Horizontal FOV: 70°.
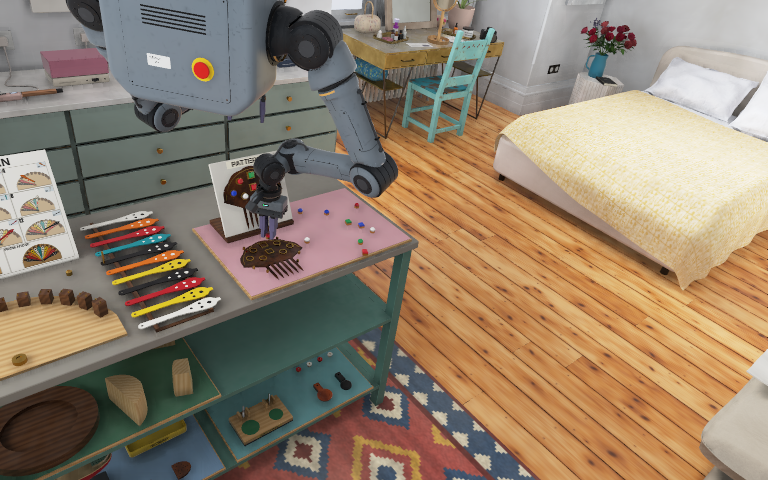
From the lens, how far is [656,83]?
484.0 cm

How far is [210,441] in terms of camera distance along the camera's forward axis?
6.120 feet

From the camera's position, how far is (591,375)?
2541 mm

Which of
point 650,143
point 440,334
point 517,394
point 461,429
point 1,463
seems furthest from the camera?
point 650,143

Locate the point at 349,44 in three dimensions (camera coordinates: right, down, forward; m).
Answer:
(-0.273, -1.546, 4.310)

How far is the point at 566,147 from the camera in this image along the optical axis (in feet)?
11.999

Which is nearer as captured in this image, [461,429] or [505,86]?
[461,429]

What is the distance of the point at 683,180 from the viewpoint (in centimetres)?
331.2

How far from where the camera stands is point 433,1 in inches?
168.95

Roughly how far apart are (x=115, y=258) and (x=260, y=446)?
80.9 cm

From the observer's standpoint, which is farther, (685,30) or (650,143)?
(685,30)

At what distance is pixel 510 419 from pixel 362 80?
3333 mm

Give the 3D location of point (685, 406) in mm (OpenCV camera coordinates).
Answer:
(1358, 750, 2455)

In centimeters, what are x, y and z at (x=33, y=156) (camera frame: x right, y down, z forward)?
(-92.4, -22.0, 143.6)

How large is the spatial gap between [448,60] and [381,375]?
9.159 ft

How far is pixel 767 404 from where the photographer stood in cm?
189.8

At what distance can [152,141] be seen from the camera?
8.713ft

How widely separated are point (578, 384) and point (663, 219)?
1.275m

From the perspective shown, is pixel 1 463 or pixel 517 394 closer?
pixel 1 463

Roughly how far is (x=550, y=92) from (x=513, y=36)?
709mm

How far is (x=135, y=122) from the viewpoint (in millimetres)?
2557

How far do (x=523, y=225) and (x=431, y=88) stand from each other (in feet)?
4.867

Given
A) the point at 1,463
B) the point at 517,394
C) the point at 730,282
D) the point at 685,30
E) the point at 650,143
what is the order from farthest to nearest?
the point at 685,30, the point at 650,143, the point at 730,282, the point at 517,394, the point at 1,463
